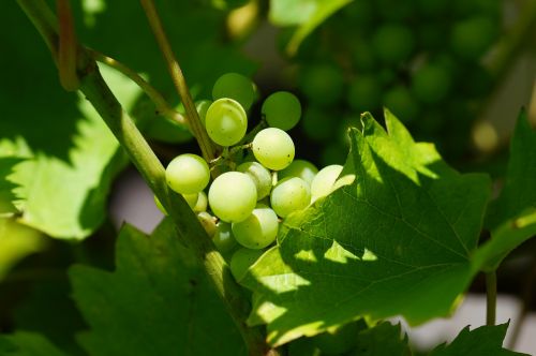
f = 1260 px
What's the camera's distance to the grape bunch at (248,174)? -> Estimated at 15.7in.
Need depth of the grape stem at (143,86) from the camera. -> It's 15.7in away.
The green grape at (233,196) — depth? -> Somewhere near 14.9in.
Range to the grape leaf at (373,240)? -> 16.1in or so.
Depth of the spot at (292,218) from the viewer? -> The camera is 15.6in from the spot at (292,218).
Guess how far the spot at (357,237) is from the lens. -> I'd say 16.0in.
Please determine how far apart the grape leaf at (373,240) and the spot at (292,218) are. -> About 1.2in, straight-line.
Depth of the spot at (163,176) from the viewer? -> That's 15.3in.
